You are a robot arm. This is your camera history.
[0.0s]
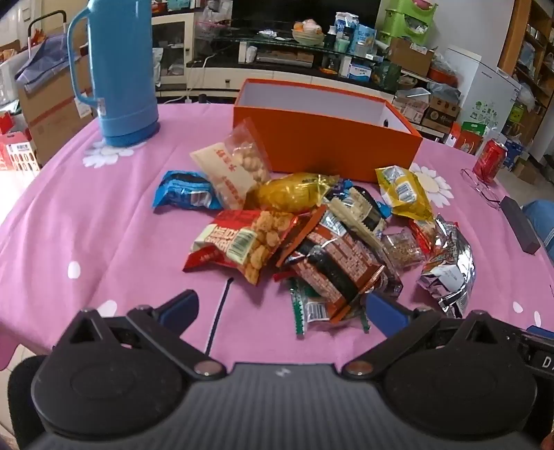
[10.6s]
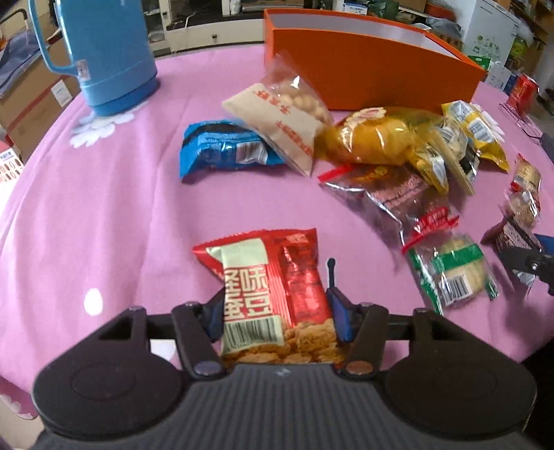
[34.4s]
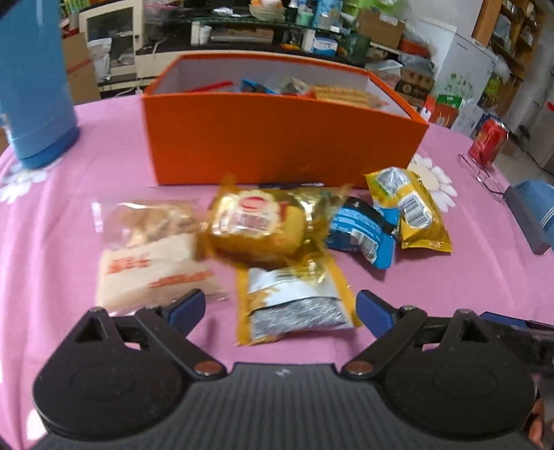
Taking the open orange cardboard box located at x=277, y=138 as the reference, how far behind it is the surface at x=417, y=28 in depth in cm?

~109.7cm

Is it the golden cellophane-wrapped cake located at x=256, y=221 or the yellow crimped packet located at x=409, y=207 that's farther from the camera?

The yellow crimped packet

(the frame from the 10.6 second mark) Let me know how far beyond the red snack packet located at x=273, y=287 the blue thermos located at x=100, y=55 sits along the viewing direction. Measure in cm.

~7.9cm

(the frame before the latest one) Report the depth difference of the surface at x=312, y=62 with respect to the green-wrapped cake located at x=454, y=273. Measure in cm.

~7.4cm

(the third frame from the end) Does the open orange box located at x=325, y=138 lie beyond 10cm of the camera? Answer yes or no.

Yes

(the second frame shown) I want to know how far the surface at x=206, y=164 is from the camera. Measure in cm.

~21.4cm

